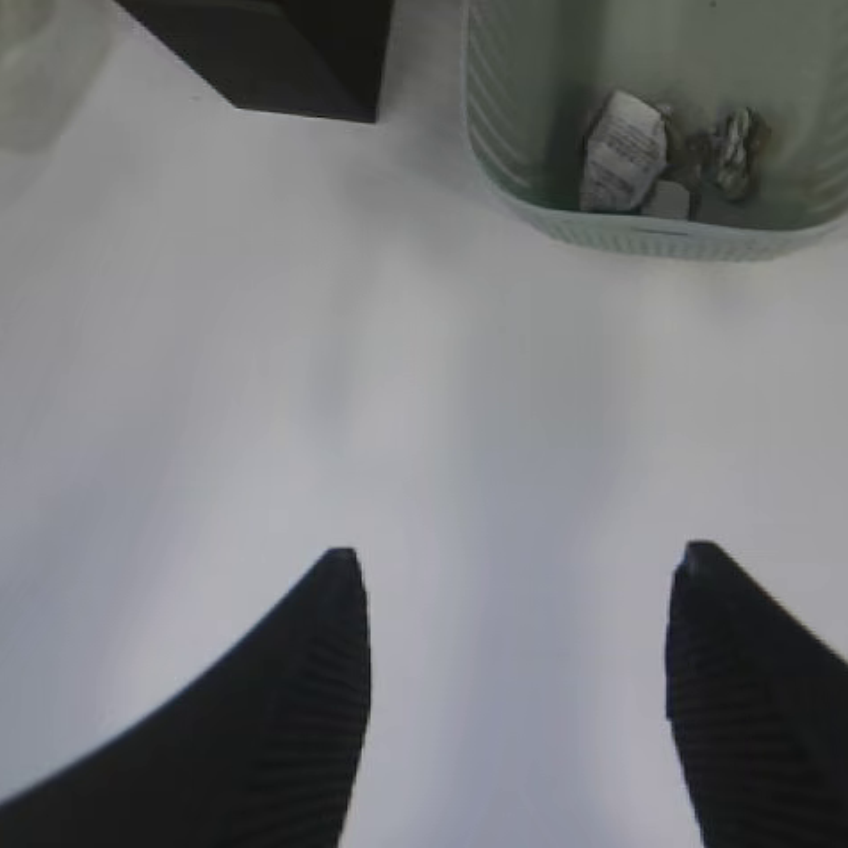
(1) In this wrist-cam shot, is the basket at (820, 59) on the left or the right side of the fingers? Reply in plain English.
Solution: That's right.
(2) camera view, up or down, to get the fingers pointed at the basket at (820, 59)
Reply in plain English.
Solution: Direction: up.
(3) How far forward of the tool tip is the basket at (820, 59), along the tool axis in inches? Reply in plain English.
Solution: About 12 inches along the axis.
